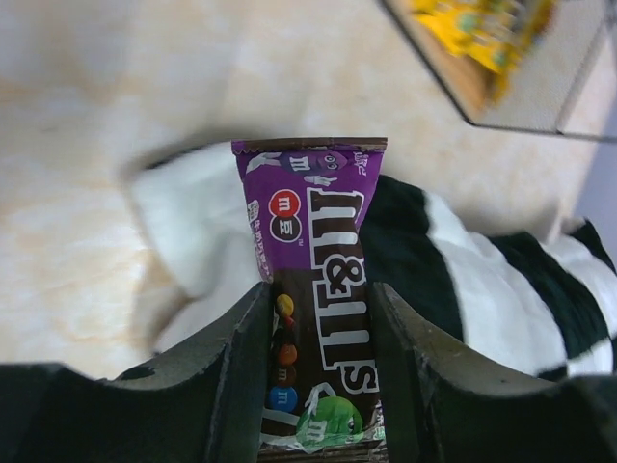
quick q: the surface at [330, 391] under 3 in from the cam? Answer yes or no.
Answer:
no
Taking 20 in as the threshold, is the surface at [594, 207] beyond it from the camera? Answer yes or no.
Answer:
yes
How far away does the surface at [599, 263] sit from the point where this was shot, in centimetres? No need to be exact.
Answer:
57
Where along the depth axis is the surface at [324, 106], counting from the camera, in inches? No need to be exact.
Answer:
13
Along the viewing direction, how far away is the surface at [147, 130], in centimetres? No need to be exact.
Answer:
24
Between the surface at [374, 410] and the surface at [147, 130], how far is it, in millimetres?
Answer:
197
